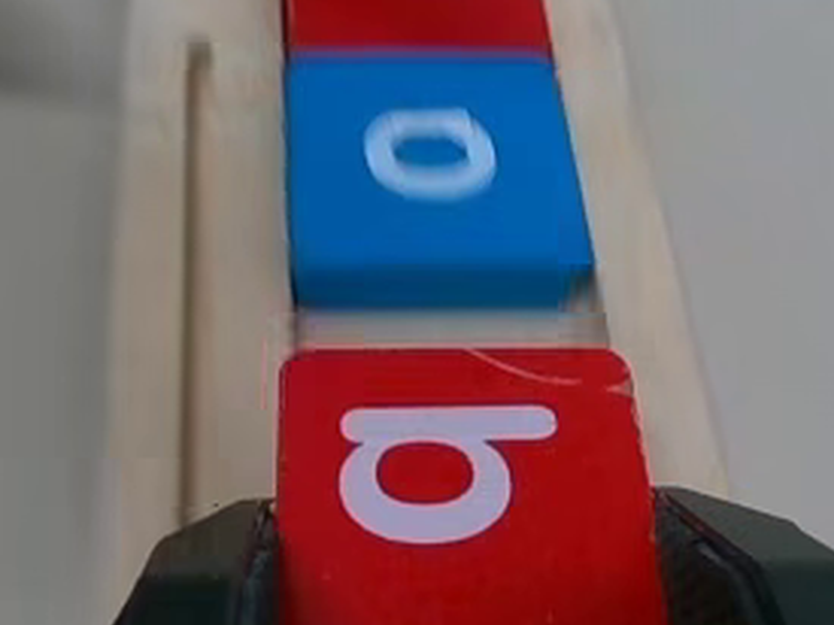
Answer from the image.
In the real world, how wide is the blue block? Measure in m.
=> 0.031 m.
